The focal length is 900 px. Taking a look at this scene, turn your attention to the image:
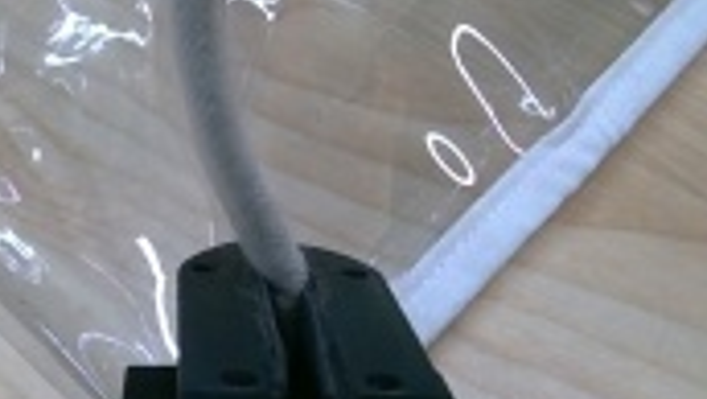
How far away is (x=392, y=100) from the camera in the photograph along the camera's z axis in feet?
0.607

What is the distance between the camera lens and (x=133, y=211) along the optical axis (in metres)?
0.161

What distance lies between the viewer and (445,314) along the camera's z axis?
6.05 inches

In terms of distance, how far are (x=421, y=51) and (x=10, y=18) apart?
8.8cm

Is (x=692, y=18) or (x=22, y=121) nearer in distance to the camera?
(x=22, y=121)

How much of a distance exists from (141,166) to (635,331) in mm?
92

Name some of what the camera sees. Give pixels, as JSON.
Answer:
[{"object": "white cord", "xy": [215, 26]}]

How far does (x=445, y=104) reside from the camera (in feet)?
0.610

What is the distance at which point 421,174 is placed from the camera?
0.174 metres

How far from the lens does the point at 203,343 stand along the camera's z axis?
85mm

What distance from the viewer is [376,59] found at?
192 mm

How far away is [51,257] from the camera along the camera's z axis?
0.153 m

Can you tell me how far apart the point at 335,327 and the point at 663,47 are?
13.4 cm

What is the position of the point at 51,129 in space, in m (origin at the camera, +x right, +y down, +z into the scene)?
(-0.060, -0.014, 0.171)

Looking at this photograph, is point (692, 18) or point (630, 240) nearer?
point (630, 240)

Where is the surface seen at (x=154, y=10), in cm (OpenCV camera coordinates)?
(-4.4, -4.1, 19.5)

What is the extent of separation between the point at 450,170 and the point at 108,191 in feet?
0.210

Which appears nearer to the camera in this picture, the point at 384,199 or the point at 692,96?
the point at 384,199
